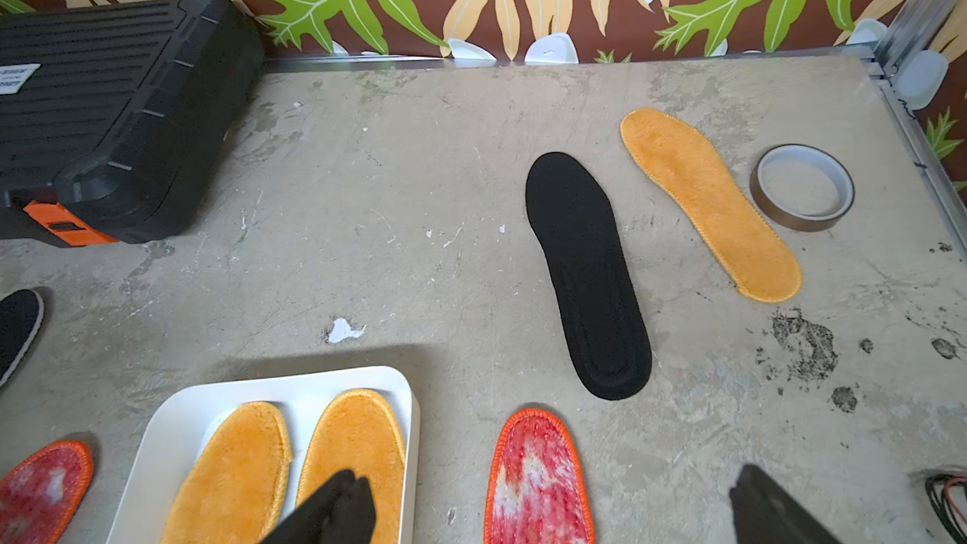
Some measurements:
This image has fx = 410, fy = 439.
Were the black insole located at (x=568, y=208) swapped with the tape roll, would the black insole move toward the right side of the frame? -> Yes
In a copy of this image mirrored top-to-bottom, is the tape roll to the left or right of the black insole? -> Right
